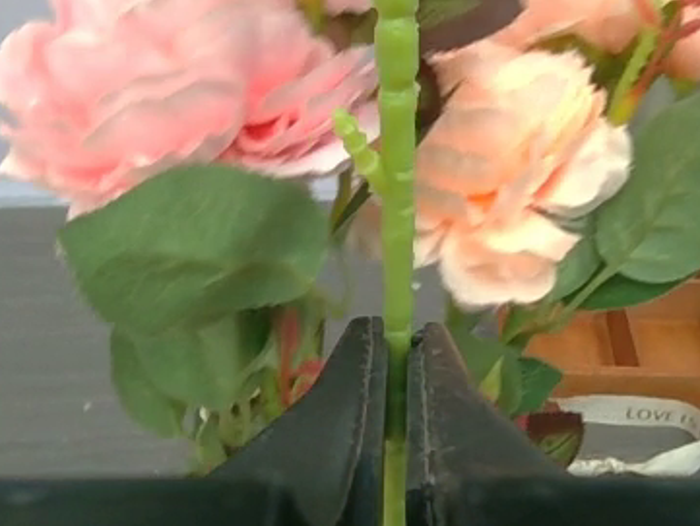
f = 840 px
### Given point (18, 400) and point (127, 132), return the one closer to the camera.
Point (127, 132)

### I want to know how far point (697, 78) is from the camera. Report lengths in millimeters. A rough figure will do.
~207 millimeters

### Estimate how far from the lens point (569, 449) is. Report lengths in millimeters. A rough figure will do.
~228 millimeters

### How far from the camera would you say point (361, 354) is in millimeters? A rough figure will do.
~124 millimeters

### Depth reading at point (669, 404) in millimeters? A rough figure will do.
~571 millimeters

### Depth estimate for point (687, 274), please. Report lengths in millimeters. A rough figure will do.
~193 millimeters

### what is distance between point (127, 132) and point (687, 274)
Report lengths in millimeters. A rough figure will do.
~130 millimeters

